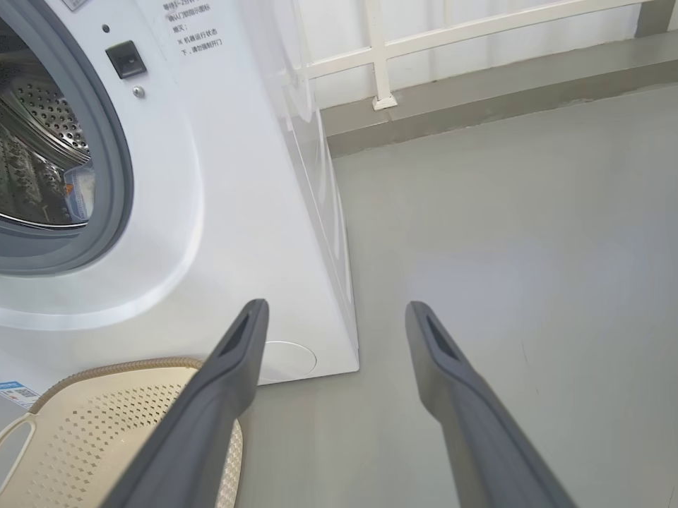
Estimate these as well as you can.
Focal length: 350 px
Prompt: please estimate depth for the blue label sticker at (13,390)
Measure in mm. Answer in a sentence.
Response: Along the camera's viewing axis, the blue label sticker at (13,390) is 466 mm out.

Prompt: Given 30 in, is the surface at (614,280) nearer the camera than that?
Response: yes

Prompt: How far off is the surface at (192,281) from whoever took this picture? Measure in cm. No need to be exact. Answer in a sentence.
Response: In camera coordinates, the surface at (192,281) has a depth of 34 cm.

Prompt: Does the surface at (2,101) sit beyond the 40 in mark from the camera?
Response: no

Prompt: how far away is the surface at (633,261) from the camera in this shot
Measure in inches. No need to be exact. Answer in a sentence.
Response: The surface at (633,261) is at a depth of 19 in.

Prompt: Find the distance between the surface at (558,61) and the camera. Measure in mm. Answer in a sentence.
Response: From the viewpoint of this photo, the surface at (558,61) is 907 mm away.

